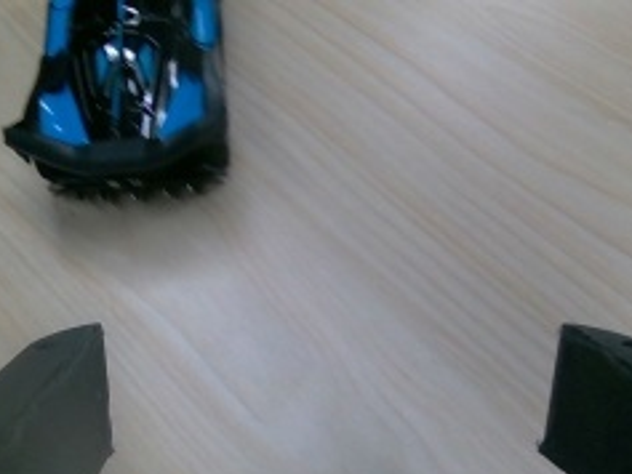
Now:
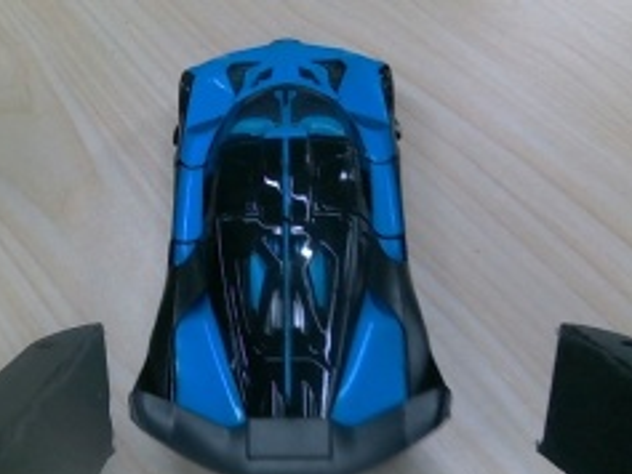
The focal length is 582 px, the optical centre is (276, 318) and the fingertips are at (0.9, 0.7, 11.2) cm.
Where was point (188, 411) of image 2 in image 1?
[47, 137]
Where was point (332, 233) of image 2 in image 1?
[155, 28]
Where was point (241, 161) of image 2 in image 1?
out of view
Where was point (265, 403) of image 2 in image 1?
[104, 133]
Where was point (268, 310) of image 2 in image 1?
[107, 81]
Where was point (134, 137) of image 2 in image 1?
[22, 9]
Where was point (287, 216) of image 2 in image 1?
[123, 21]
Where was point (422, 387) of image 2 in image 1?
[212, 110]
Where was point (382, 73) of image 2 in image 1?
out of view
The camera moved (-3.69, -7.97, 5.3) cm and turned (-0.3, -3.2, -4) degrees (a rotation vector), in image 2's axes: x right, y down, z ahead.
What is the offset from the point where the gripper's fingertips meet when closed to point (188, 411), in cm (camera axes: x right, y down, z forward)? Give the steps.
In image 1: (47, 137)
Lens distortion: small
Corrected for the turn = (47, 137) rotated by (0.3, 3.2, 4) degrees = (96, 123)
Shift in y = 123 − 411 = -288 px
Pixels from centre = 123 − 318 = -195 px
Depth = (focal length × move down − pixels from centre × move ahead) ÷ shift = (582 × (-7.97) − (-195) × 5.3) ÷ (-288) = (-4638.54 − (-1033.5)) ÷ (-288) = -3605.04 ÷ (-288) = 12.5 cm
Right of the camera = (x − centre x) × depth ÷ focal length = (188 − 276) × 12.5 ÷ 582 = -1.9 cm
Down from the camera = (y − centre y) × depth ÷ focal length = (411 − 318) × 12.5 ÷ 582 = 2.0 cm
From the fingertips = (right, down, depth) − fingertips = (-1.9, 2.0, 12.5) − (0.9, 0.7, 11.2) = (-2.8, 1.3, 1.3) cm
Between the fingers? maybe
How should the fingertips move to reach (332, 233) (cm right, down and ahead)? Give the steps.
In image 1: (155, 28)
Lens distortion: small
Corrected for the turn = (155, 28) rotated by (0.3, 3.2, 4) degrees = (209, 20)
Shift in y = 20 − 233 = -213 px
Pixels from centre = 20 − 318 = -298 px
Depth = (focal length × move down − pixels from centre × move ahead) ÷ shift = (582 × (-7.97) − (-298) × 5.3) ÷ (-213) = (-4638.54 − (-1579.4)) ÷ (-213) = -3059.14 ÷ (-213) = 14.4 cm
Right of the camera = (x − centre x) × depth ÷ focal length = (332 − 276) × 14.4 ÷ 582 = 1.4 cm
Down from the camera = (y − centre y) × depth ÷ focal length = (233 − 318) × 14.4 ÷ 582 = -2.1 cm
From the fingertips = (right, down, depth) − fingertips = (1.4, -2.1, 14.4) − (0.9, 0.7, 11.2) = (0.5, -2.8, 3.2) cm
Between the fingers? no
